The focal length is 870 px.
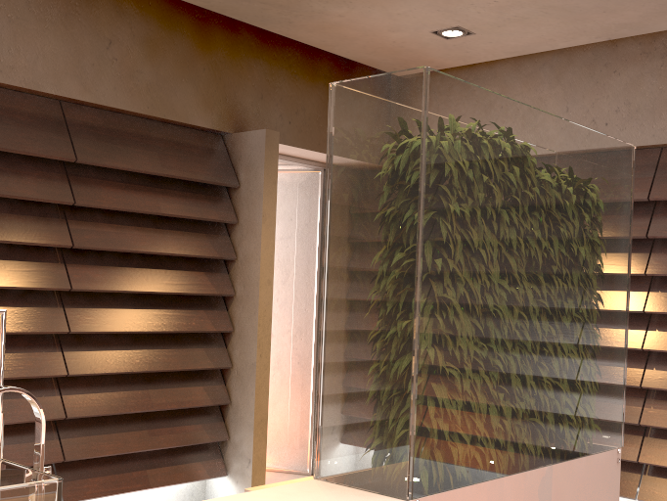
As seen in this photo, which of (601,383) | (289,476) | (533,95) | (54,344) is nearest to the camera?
(601,383)

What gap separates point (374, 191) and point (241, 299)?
2.12 meters

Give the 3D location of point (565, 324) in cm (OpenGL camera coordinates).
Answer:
(82, -26, -307)

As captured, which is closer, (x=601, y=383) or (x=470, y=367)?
(x=470, y=367)

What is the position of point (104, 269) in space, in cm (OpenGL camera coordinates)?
(-106, -9, -397)

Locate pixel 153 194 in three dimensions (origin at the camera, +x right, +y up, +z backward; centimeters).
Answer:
(-87, 27, -419)

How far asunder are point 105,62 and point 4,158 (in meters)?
0.69

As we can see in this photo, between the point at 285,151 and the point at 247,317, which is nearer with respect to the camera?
the point at 247,317

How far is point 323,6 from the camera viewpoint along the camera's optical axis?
4081 millimetres

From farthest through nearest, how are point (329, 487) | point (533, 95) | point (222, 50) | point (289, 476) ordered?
point (289, 476) → point (533, 95) → point (222, 50) → point (329, 487)

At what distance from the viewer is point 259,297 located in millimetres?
4418

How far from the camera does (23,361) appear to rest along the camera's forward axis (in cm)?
364

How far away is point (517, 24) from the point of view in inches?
168

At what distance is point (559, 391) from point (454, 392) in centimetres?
67

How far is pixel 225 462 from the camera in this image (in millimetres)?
4505

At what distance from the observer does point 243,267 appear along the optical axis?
4.51 meters

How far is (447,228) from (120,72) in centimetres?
220

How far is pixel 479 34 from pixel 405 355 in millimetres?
2515

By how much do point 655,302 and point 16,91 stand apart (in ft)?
10.5

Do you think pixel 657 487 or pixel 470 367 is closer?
pixel 470 367

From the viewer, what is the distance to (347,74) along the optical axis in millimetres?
5339

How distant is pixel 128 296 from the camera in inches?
162

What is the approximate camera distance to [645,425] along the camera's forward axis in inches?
172
